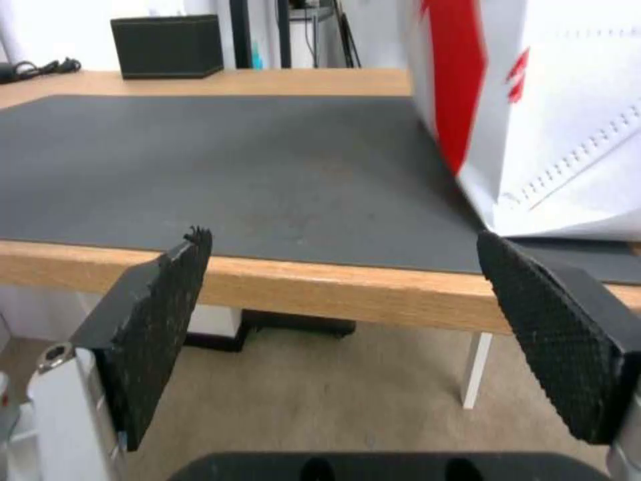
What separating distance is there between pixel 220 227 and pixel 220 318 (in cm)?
108.1

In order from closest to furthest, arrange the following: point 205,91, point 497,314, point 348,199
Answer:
point 497,314 → point 348,199 → point 205,91

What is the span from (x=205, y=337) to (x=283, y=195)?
3.704 feet

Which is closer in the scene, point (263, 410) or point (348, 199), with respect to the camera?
point (348, 199)

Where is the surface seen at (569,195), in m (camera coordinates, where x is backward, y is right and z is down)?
(-0.202, 0.152, -0.023)

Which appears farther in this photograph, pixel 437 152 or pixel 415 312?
pixel 437 152

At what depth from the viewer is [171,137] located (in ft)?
1.37

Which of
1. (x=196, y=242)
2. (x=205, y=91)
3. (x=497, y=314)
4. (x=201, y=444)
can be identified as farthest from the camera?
(x=201, y=444)

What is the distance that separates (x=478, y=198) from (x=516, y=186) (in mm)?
24

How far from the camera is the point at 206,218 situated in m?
0.27

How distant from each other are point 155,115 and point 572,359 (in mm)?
559

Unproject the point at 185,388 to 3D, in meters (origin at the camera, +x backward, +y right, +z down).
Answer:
(-1.168, -0.503, 0.389)

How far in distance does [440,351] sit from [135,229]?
3.985 feet

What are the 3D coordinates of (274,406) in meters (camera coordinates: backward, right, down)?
(-1.112, -0.175, 0.415)

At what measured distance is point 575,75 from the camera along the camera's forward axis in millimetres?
180

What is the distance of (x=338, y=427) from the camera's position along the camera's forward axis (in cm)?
106.0

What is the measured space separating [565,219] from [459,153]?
74 millimetres

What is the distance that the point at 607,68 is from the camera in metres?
0.18

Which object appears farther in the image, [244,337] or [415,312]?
[244,337]

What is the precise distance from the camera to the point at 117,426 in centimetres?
7.6

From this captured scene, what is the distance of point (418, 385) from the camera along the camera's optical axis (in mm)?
1159

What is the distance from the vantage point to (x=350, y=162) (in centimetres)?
34.0

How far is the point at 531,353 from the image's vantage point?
9.7 cm
